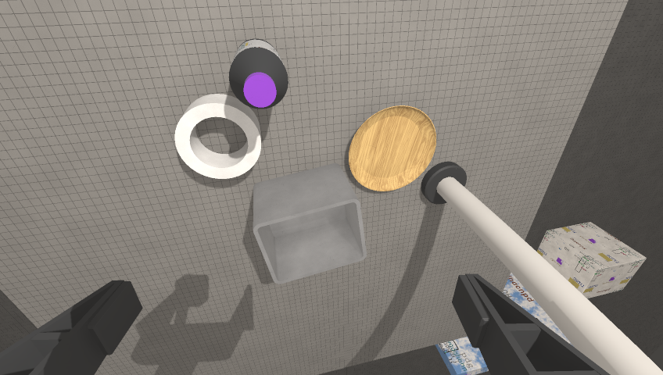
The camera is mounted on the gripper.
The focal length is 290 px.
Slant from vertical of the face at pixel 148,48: 90 deg
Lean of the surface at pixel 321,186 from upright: 0 deg
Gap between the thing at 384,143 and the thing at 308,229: 1.3 cm
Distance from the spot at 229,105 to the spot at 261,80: 13.3 cm
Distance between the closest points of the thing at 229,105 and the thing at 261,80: 2.7 cm
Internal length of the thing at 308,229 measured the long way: 14.7 cm
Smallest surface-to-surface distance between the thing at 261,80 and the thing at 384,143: 14.7 cm
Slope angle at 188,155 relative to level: 1 deg
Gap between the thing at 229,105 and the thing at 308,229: 4.8 cm
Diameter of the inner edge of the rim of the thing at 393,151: 16.0 cm
